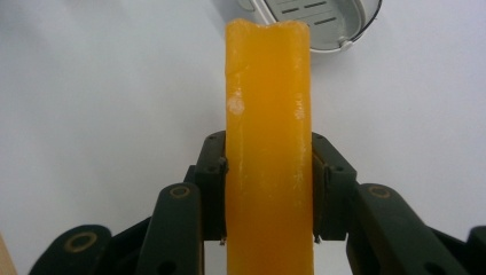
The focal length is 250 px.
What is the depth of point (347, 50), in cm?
22.8
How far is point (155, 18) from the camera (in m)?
0.223
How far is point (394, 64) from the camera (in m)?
0.229
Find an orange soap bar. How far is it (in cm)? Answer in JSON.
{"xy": [268, 147], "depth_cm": 8.2}
